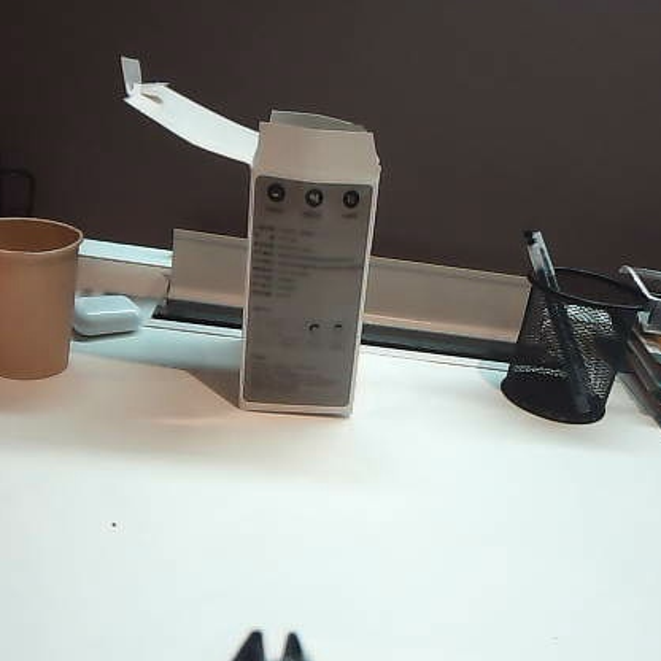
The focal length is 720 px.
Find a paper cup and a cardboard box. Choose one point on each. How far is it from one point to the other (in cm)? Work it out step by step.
Paper cup: at (21, 294), depth: about 45.7 cm
Cardboard box: at (310, 283), depth: about 45.8 cm
Offset across the image: about 18.2 cm
Depth offset = 45.8 - 45.7 = 0.1 cm
Distance = sqrt(offset across the image^2 + depth offset^2) = sqrt(18.2^2 + 0.1^2) = 18.2 cm
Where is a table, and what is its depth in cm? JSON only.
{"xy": [456, 591], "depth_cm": 36.2}
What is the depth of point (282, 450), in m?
0.457
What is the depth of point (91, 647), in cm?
30.0
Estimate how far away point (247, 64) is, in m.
0.640
